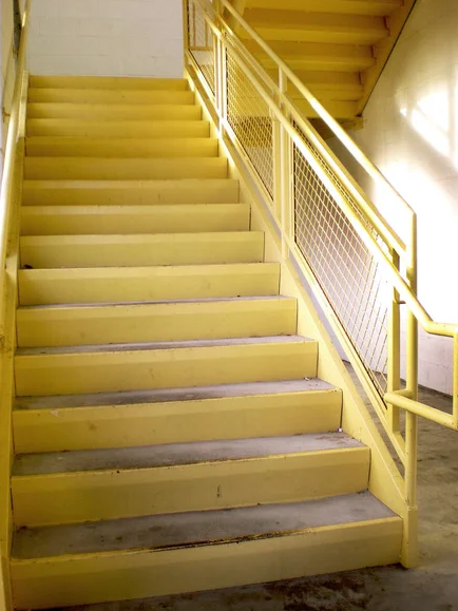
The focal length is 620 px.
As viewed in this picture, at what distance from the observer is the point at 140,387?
2947mm

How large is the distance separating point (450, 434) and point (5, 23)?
368 cm

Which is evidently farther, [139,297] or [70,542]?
[139,297]

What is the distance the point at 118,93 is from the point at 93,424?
12.1 ft

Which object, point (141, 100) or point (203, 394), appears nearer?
point (203, 394)

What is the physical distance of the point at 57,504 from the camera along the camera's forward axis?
7.83ft

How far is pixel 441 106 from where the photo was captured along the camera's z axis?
15.9 feet

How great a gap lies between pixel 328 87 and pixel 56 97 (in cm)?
252

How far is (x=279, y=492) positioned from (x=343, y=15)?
14.6 ft

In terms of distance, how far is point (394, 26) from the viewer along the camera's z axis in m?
5.39

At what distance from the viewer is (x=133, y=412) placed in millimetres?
2678

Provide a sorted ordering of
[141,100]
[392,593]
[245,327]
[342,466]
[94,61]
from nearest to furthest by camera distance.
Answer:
[392,593] → [342,466] → [245,327] → [141,100] → [94,61]

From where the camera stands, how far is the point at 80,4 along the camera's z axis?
743 cm

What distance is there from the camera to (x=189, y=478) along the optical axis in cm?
246

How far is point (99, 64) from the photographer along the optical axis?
758 centimetres

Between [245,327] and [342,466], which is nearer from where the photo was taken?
[342,466]

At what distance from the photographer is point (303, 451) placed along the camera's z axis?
2.61 meters

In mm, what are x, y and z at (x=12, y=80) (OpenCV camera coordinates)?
(-1371, -1422, 3948)

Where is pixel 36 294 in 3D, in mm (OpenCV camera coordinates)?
(-1040, -57, 3369)

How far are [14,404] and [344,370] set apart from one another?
1486 mm

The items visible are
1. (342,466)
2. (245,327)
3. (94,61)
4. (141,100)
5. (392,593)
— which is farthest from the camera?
(94,61)

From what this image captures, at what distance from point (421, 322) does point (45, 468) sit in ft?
5.05

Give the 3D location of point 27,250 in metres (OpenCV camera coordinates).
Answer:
(-1.16, -0.32, 3.59)
